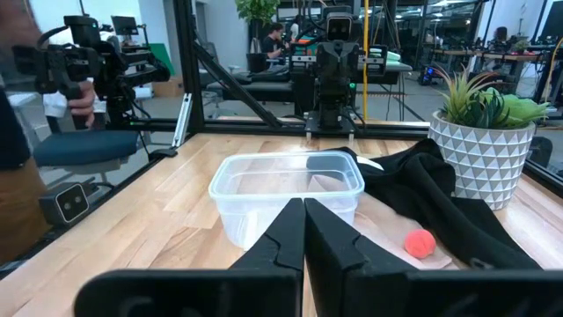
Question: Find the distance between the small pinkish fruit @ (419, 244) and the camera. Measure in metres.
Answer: Roughly 0.33 m.

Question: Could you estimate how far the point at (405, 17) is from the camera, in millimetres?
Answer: Roughly 3978 mm.

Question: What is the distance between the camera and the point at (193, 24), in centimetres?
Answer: Roughly 68 cm.

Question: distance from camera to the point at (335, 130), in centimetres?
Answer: Roughly 72 cm.

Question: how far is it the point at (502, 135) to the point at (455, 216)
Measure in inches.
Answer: Roughly 6 in.

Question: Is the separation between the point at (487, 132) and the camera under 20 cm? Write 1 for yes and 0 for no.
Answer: 0

